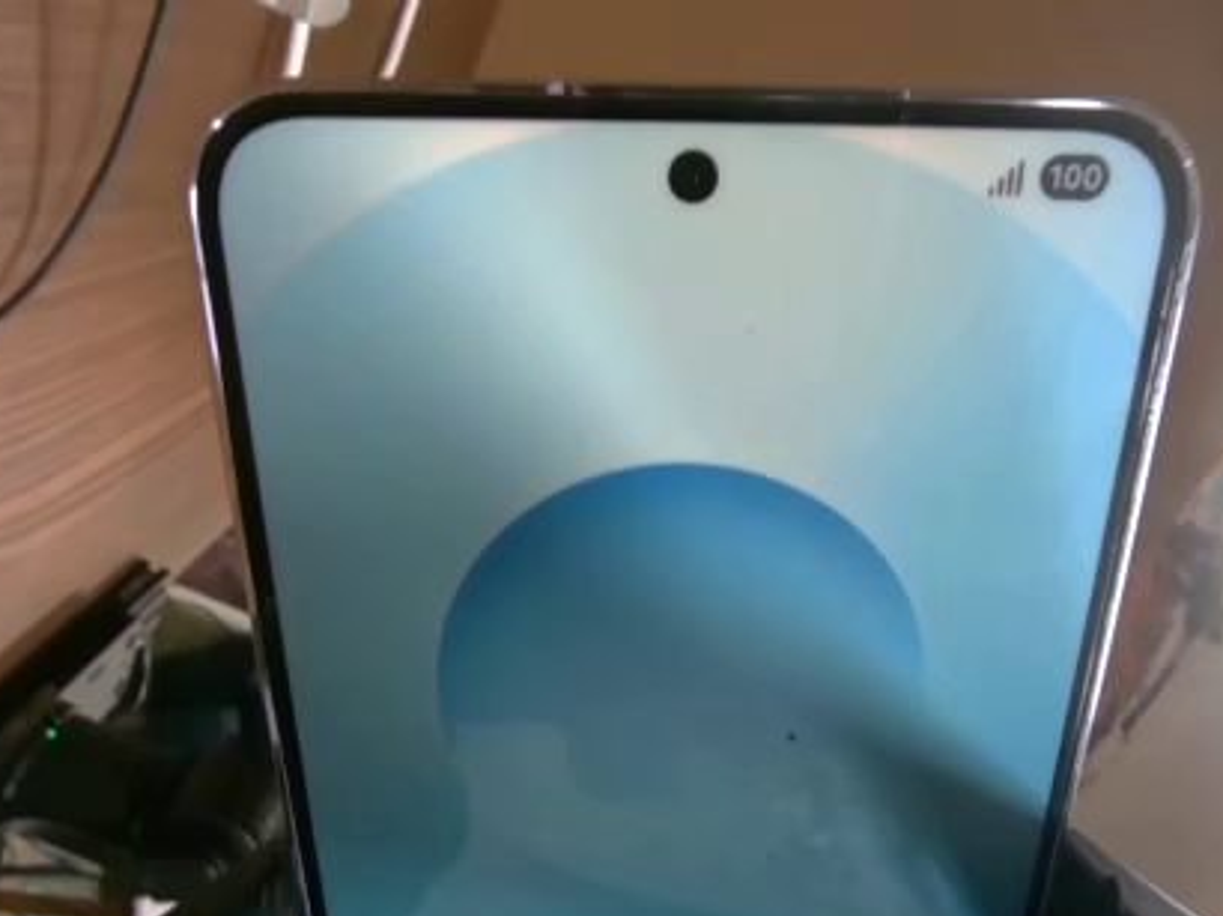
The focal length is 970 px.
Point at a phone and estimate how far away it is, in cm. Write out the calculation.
Location: (693, 359)
Edge pixels: (252, 581), (1117, 581)
Apparent size = 1117 - 252 = 865 px
Physical size: about 7.1 cm
Depth = focal length * physical size / apparent size = 970 * 7.1 / 865 = 8.0 cm
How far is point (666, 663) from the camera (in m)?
0.08
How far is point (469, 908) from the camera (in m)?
0.09
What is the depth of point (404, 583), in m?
0.08
